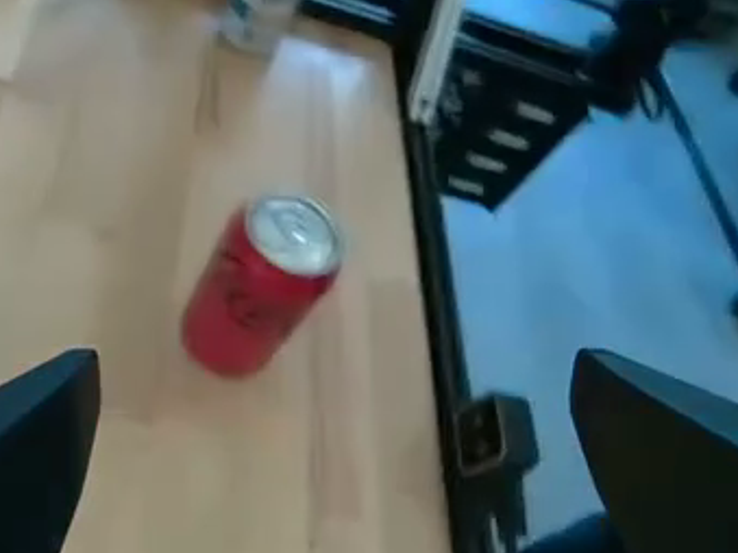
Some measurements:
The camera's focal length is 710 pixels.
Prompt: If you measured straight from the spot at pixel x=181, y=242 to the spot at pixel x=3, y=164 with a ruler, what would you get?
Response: 5.2 inches

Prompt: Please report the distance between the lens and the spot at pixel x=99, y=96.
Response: 20.1 inches

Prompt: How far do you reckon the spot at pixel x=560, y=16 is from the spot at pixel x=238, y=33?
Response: 102.5 inches

